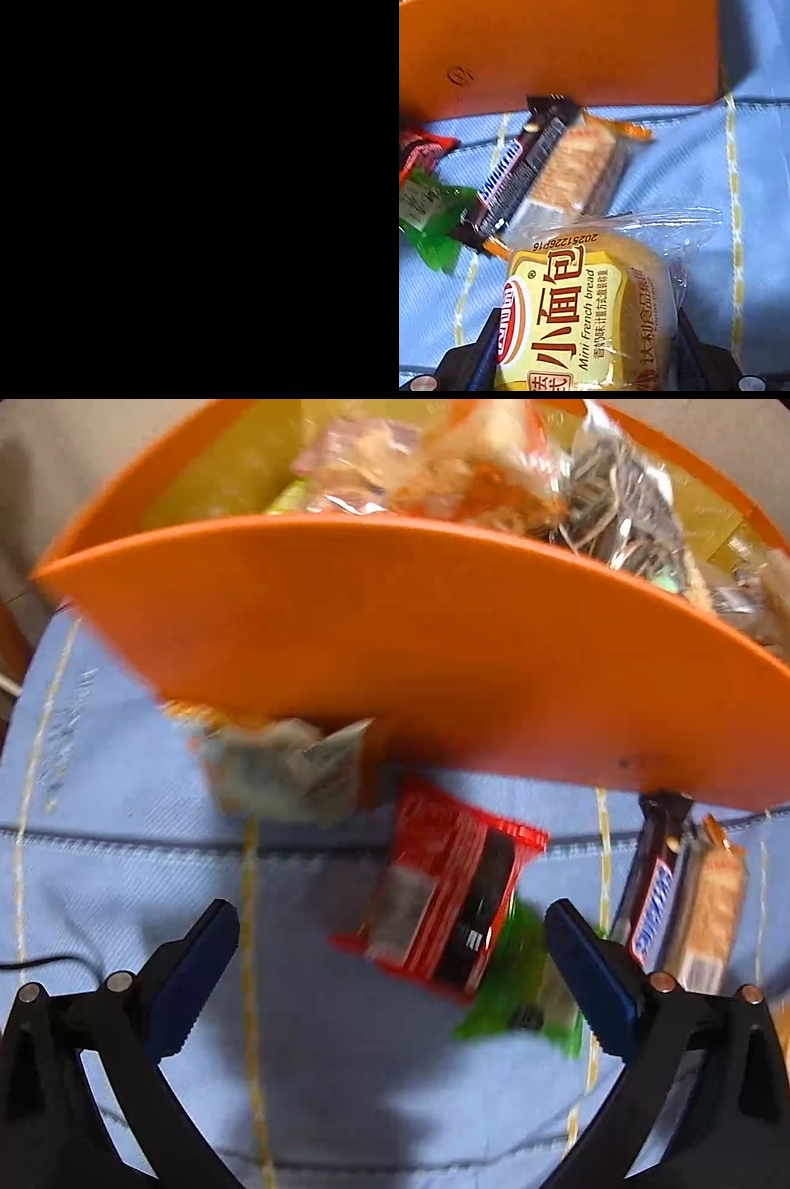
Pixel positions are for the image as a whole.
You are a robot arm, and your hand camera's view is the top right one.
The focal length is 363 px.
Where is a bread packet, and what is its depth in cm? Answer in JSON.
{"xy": [582, 341], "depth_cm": 8.4}
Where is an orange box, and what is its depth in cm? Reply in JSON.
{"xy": [528, 36], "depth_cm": 17.8}
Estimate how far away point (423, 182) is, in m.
0.213
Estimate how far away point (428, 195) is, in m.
0.207
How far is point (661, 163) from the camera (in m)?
0.205
